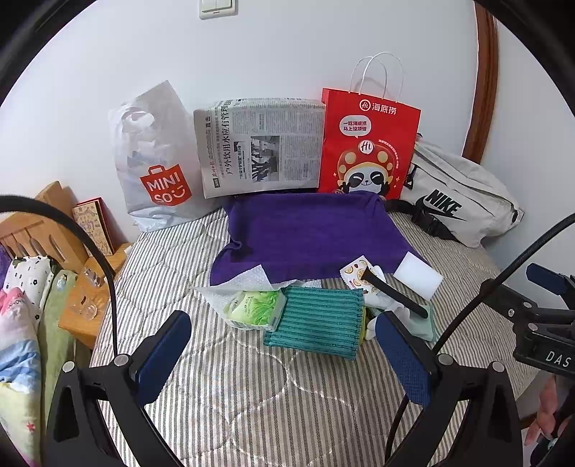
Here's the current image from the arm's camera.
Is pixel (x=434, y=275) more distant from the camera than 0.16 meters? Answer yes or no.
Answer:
yes
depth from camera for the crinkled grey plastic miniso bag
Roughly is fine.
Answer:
Approximately 0.33 meters.
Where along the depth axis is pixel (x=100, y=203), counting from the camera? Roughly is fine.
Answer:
0.55 meters from the camera.
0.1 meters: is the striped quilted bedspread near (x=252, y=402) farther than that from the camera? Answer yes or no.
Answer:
yes
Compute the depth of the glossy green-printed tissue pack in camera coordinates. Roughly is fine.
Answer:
About 0.27 meters.
